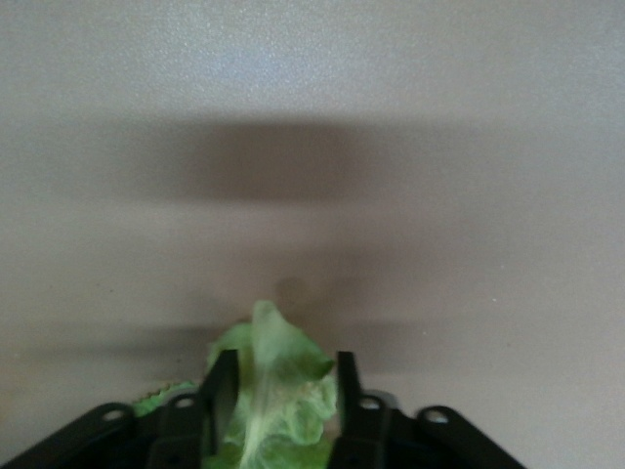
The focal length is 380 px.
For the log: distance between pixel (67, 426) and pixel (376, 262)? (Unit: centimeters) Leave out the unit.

11.7

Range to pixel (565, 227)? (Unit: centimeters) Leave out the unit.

16.0

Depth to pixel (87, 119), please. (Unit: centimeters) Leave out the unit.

13.2

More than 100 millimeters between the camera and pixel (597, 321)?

yes

